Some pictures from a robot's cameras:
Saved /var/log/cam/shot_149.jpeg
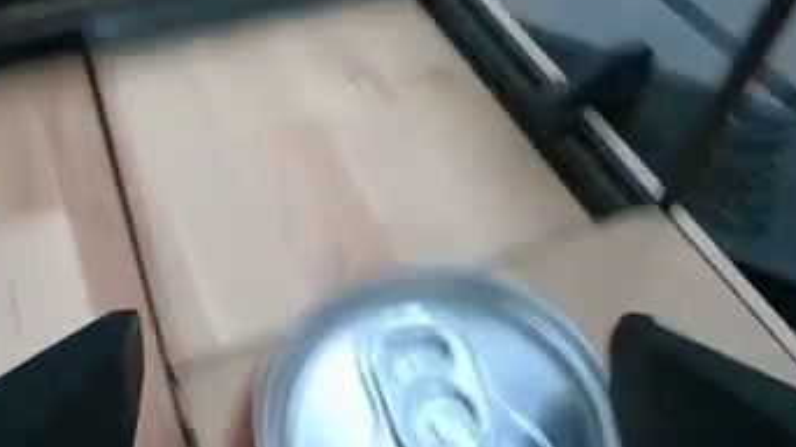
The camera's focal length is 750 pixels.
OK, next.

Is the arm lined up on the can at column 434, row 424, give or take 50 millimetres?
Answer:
Yes.
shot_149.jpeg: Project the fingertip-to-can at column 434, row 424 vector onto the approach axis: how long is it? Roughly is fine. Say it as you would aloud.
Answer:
Six millimetres.
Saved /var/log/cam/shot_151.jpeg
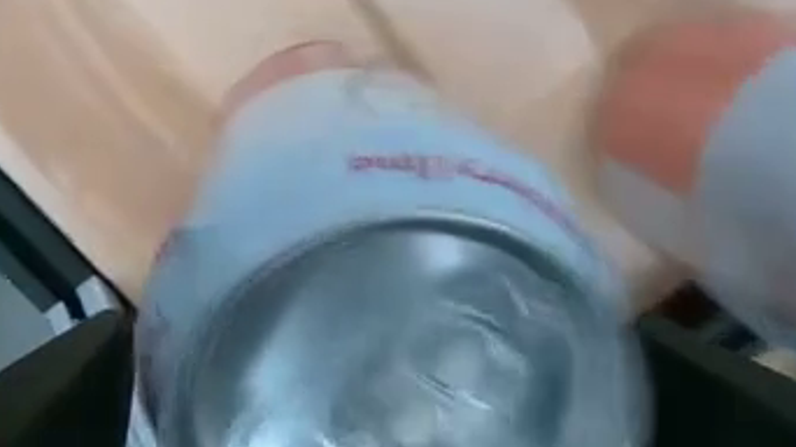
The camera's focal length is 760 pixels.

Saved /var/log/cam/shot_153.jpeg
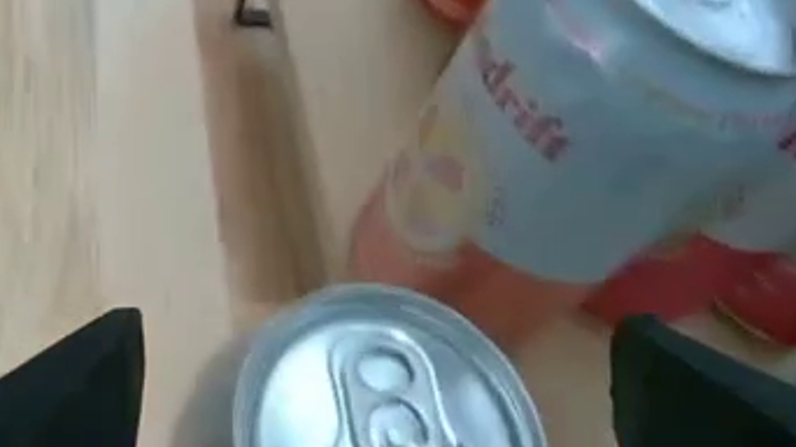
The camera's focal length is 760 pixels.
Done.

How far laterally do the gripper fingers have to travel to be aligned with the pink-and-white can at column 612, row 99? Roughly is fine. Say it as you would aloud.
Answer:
Right forty-six millimetres.
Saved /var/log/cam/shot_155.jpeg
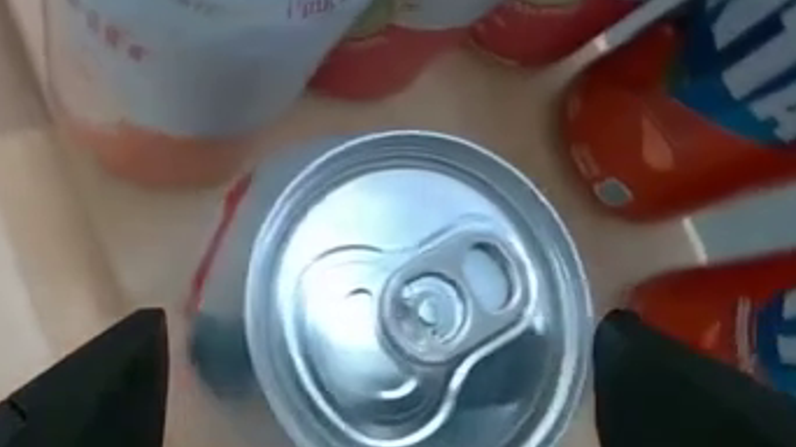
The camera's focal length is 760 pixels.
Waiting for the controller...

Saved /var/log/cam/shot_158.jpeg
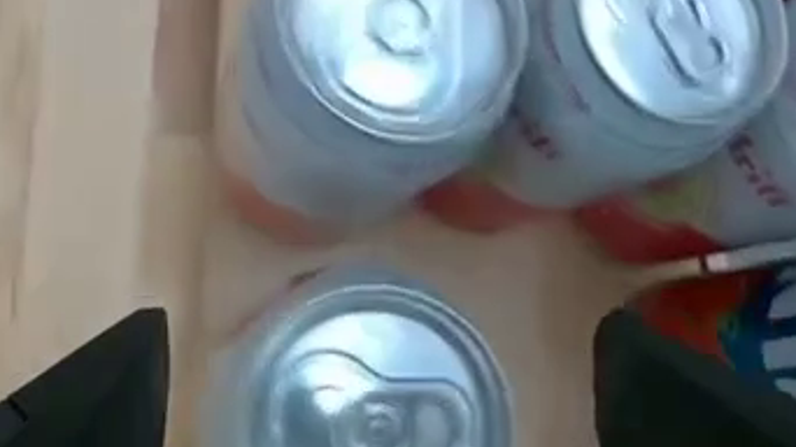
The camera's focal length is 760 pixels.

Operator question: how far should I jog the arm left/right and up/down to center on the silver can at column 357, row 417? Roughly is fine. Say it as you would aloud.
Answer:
Left two millimetres and down twenty-eight millimetres.
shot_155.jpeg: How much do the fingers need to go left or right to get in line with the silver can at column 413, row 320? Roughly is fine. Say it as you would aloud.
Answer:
Right four millimetres.
